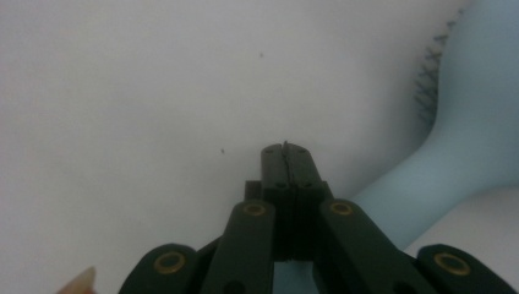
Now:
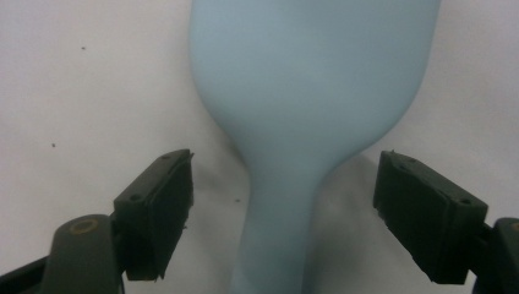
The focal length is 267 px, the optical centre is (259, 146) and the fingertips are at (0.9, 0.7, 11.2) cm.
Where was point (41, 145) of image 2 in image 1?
[209, 151]
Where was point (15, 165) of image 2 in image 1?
[182, 170]
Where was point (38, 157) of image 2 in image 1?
[206, 163]
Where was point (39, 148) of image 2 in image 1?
[208, 155]
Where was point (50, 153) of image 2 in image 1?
[219, 160]
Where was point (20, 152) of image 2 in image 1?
[188, 156]
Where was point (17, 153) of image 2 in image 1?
[185, 158]
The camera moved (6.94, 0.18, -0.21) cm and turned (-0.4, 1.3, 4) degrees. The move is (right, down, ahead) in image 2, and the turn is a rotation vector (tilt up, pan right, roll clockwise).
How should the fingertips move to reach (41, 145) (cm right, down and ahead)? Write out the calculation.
Match in image 1: (209, 151)
Lens distortion: small
Corrected for the turn = (209, 151) rotated by (0.4, -1.3, -4) degrees = (203, 153)
Disparity in x = 203 - 41 = 162 px
Pixels from centre = 203 - 259 = -56 px
Depth = (focal length * move right - pixels from centre * move ahead) / disparity = (267 * 6.94 - (-56) * (-0.21)) / 162 = (1852.98 - 11.76) / 162 = 1841.22 / 162 = 11.4 cm
Right of the camera = (x - centre x) * depth / focal length = (41 - 259) * 11.4 / 267 = -9.3 cm
Down from the camera = (y - centre y) * depth / focal length = (145 - 146) * 11.4 / 267 = 0.0 cm
Offset = (right, down, depth) - fingertips = (-9.3, 0.0, 11.4) - (0.9, 0.7, 11.2) = (-10.2, -0.7, 0.2) cm
Between the fingers? no
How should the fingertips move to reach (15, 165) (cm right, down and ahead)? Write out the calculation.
Match in image 1: (182, 170)
Lens distortion: small
Corrected for the turn = (182, 170) rotated by (0.4, -1.3, -4) degrees = (177, 174)
Disparity in x = 177 - 15 = 162 px
Pixels from centre = 177 - 259 = -82 px
Depth = (focal length * move right - pixels from centre * move ahead) / disparity = (267 * 6.94 - (-82) * (-0.21)) / 162 = (1852.98 - 17.22) / 162 = 1835.76 / 162 = 11.3 cm
Right of the camera = (x - centre x) * depth / focal length = (15 - 259) * 11.3 / 267 = -10.3 cm
Down from the camera = (y - centre y) * depth / focal length = (165 - 146) * 11.3 / 267 = 0.8 cm
Offset = (right, down, depth) - fingertips = (-10.3, 0.8, 11.3) - (0.9, 0.7, 11.2) = (-11.2, 0.1, 0.1) cm
Between the fingers? no
